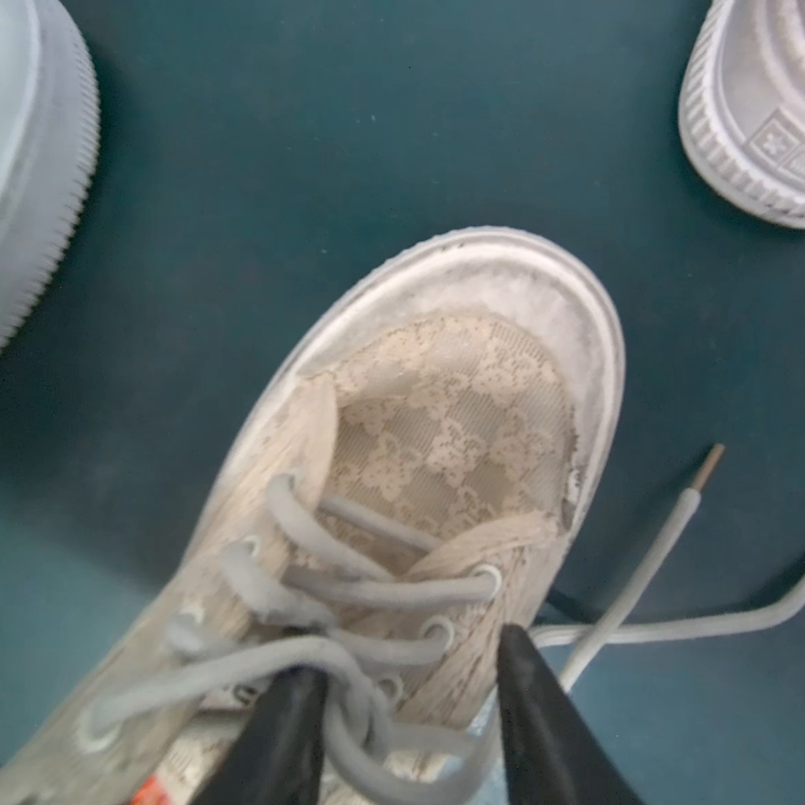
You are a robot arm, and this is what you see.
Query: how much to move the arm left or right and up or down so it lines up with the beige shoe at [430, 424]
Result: Right 1.0 cm, up 2.1 cm
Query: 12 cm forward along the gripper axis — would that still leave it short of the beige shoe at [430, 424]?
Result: Nope
